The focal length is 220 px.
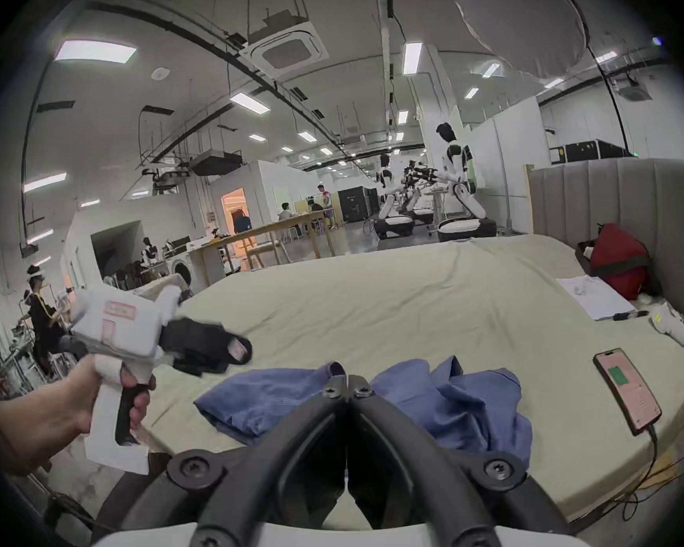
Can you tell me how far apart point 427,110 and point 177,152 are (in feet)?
26.117

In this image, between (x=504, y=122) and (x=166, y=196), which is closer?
(x=504, y=122)

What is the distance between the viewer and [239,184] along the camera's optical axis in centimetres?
706.6

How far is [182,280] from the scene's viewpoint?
193.5 cm

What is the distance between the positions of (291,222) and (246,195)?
247.89 inches

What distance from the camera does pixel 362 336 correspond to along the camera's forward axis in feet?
1.431

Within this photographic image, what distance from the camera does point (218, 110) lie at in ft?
11.854

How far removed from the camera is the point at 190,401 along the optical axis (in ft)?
1.037

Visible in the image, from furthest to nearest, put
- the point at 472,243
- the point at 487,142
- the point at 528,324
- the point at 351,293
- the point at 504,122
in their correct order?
1. the point at 487,142
2. the point at 504,122
3. the point at 472,243
4. the point at 351,293
5. the point at 528,324

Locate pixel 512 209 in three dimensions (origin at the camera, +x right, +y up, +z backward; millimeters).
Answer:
(2440, 953, -2488)

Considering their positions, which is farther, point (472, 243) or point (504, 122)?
point (504, 122)

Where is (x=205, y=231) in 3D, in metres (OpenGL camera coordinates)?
(-5.026, 1.592, -7.129)

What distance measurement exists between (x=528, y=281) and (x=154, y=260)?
23.335 ft

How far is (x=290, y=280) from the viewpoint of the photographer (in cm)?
96.8

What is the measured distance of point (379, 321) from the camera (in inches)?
18.91

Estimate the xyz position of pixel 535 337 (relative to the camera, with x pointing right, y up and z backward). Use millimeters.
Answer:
(340, -108, -280)

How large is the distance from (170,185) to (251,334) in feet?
29.614

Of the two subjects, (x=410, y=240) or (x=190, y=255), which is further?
(x=410, y=240)

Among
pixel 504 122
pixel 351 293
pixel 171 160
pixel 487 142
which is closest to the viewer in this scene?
pixel 351 293

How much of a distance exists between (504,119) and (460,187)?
4.561ft

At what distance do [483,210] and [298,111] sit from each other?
5264mm

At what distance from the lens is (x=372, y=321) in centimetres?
48.6

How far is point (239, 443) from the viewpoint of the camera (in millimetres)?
228
